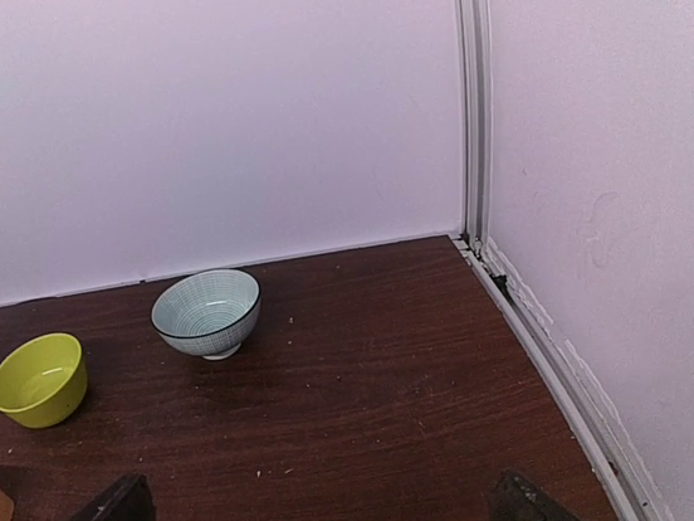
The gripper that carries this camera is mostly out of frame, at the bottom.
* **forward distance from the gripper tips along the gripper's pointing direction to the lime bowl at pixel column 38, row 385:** 24 cm.
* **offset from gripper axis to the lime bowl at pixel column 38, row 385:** Left 30 cm; down 18 cm.
